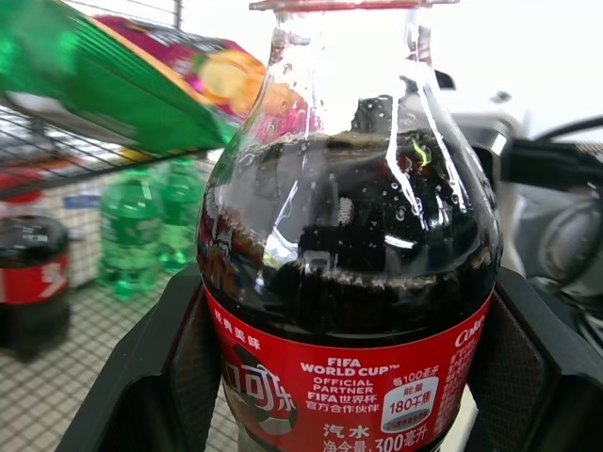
How far from the spot at (30, 350) is the spot at (34, 236), in cm? Answer: ~10.3cm.
How far from the spot at (434, 275) is the spot at (46, 67), in cm? Answer: ~13.9cm.
How far from the spot at (556, 332) is the spot at (503, 142), in cm? Answer: ~8.0cm.
Is the spot at (46, 67) in excess of 30cm from the lens? Answer: Nope.
